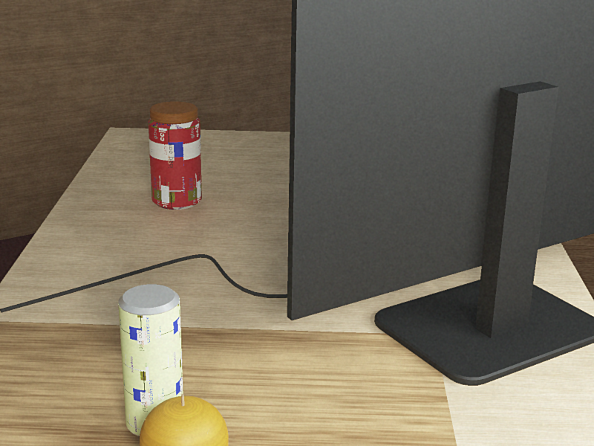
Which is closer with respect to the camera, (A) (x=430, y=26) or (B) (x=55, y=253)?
(A) (x=430, y=26)

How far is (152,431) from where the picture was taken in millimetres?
768

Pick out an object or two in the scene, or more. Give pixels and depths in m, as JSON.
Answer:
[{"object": "can", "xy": [149, 350], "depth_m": 0.811}]

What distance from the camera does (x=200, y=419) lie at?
0.771 meters

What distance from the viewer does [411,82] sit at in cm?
86.4

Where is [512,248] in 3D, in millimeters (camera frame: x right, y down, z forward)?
(225, 27, 980)

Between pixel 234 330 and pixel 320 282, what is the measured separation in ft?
0.608

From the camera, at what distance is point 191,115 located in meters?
1.313

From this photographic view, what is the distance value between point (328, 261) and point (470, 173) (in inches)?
7.06

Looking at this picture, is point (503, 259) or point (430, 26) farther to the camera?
point (503, 259)

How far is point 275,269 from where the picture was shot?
118.2 cm

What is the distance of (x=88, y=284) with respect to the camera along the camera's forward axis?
44.29 inches

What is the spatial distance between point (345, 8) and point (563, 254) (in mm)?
584

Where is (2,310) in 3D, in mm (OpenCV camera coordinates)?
(-333, 99, 1064)

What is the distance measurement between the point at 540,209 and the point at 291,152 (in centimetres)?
30.8

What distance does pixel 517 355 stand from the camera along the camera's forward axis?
0.980 meters

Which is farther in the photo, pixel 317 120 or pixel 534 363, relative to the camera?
pixel 534 363

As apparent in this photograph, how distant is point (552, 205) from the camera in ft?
3.386
